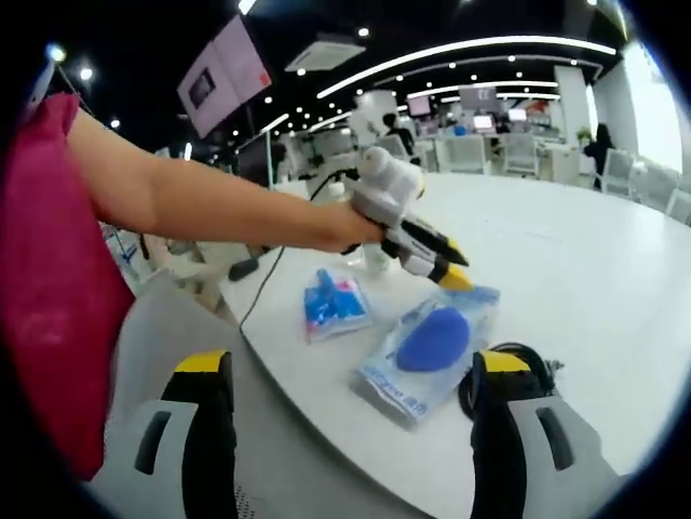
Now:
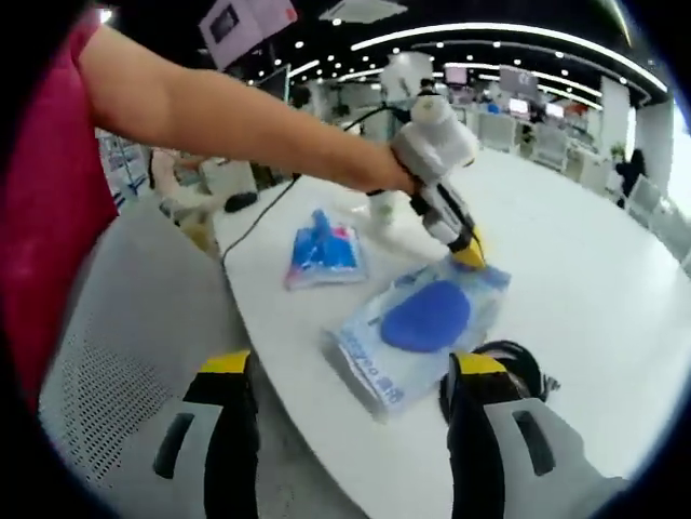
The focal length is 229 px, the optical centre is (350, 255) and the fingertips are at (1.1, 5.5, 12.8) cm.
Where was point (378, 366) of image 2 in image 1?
[401, 389]
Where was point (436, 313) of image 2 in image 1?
[440, 336]
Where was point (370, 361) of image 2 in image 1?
[394, 386]
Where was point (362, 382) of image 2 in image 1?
[391, 403]
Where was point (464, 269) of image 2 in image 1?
[457, 294]
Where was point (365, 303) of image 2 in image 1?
[380, 341]
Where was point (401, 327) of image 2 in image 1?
[413, 354]
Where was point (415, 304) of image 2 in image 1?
[421, 333]
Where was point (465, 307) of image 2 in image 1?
[464, 325]
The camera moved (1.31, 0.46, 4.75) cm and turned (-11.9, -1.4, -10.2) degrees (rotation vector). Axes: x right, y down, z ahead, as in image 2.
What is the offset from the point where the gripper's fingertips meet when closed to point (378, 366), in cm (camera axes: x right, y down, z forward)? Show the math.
Same point in image 1: (401, 389)
Lens distortion: too large to triangulate
Depth ≈ 19.6 cm
Right of the camera ≈ 2.6 cm
Down from the camera ≈ 10.4 cm
From the fingertips = (right, down, depth) - fingertips = (2.6, 10.4, 19.6) - (1.1, 5.5, 12.8) = (1.5, 4.9, 6.8) cm
If I closed now, would that point be between the fingertips? no
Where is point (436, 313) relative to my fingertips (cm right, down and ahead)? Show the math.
Same point in image 1: (440, 336)
Lens distortion: too large to triangulate
Depth ≈ 23.1 cm
Right of the camera ≈ 9.4 cm
Down from the camera ≈ 6.3 cm
From the fingertips = (right, down, depth) - fingertips = (9.4, 6.3, 23.1) - (1.1, 5.5, 12.8) = (8.3, 0.8, 10.3) cm
If I closed now, would that point be between the fingertips? no
